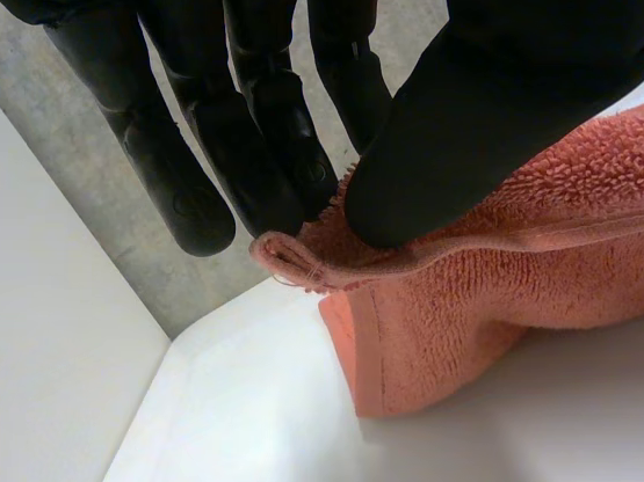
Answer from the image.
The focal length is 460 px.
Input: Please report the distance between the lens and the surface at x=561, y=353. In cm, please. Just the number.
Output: 21
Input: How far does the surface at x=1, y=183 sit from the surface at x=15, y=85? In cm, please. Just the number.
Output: 17
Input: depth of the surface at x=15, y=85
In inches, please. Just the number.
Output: 23
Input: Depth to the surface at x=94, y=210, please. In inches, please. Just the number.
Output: 24
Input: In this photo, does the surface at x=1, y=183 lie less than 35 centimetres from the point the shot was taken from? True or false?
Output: false
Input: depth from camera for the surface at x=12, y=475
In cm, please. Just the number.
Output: 30
